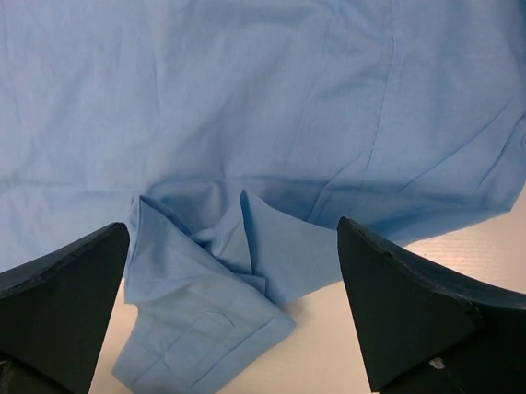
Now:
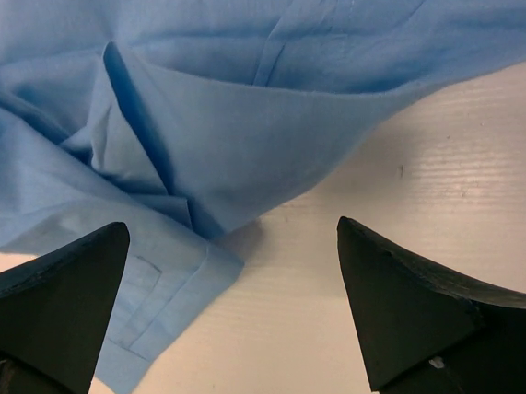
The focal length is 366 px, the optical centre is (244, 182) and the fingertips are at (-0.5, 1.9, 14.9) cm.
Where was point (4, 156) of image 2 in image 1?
[161, 243]
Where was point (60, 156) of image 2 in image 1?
[194, 246]
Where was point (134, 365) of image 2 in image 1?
out of view
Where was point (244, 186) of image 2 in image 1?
[303, 273]
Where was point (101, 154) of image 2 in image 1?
[224, 248]
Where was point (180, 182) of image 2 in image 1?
[261, 268]
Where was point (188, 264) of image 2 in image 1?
[259, 322]
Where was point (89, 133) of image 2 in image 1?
[221, 235]
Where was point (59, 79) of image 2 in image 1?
[188, 194]
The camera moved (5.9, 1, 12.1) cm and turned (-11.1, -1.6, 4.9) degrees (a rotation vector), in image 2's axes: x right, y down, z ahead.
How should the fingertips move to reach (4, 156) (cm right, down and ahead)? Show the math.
Match in image 1: (161, 243)
Lens distortion: small
Corrected for the turn = (161, 243) rotated by (11.1, 1.6, -4.9) degrees = (175, 178)
Parallax in x = 175 - 4 = 171 px
Pixels from centre = 175 - 244 = -69 px
Depth = (focal length * move right - pixels from centre * move ahead) / parallax = (366 * 5.9 - (-69) * 12.1) / 171 = (2159.4 - (-834.9)) / 171 = 2994.3 / 171 = 17.5 cm
Right of the camera ≈ -11.7 cm
Down from the camera ≈ -1.3 cm
Offset = (right, down, depth) - fingertips = (-11.7, -1.3, 17.5) - (-0.5, 1.9, 14.9) = (-11.2, -3.2, 2.6) cm
Between the fingers? no
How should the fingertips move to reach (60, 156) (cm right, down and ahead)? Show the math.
Match in image 1: (194, 246)
Lens distortion: small
Corrected for the turn = (194, 246) rotated by (11.1, 1.6, -4.9) degrees = (208, 178)
Parallax in x = 208 - 60 = 148 px
Pixels from centre = 208 - 244 = -36 px
Depth = (focal length * move right - pixels from centre * move ahead) / parallax = (366 * 5.9 - (-36) * 12.1) / 148 = (2159.4 - (-435.6)) / 148 = 2595 / 148 = 17.5 cm
Right of the camera = (x - centre x) * depth / focal length = (60 - 244) * 17.5 / 366 = -8.8 cm
Down from the camera = (y - centre y) * depth / focal length = (156 - 182) * 17.5 / 366 = -1.2 cm
Offset = (right, down, depth) - fingertips = (-8.8, -1.2, 17.5) - (-0.5, 1.9, 14.9) = (-8.3, -3.1, 2.6) cm
Between the fingers? no
